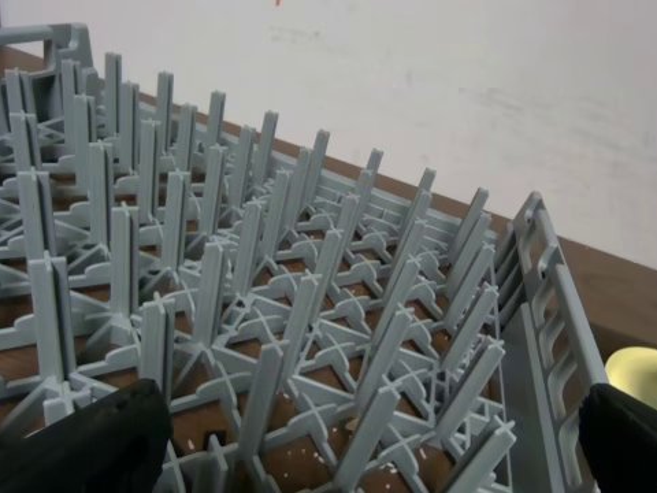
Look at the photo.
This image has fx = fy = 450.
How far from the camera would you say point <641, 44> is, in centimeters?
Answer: ~46.5cm.
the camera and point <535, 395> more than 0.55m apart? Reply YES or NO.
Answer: NO.
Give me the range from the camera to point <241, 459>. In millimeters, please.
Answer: ~235mm.
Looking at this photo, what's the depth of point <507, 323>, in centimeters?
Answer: ~36.5cm.
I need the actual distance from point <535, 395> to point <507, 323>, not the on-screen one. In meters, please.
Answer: ~0.105m.
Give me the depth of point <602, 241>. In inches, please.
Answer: ~23.4in.
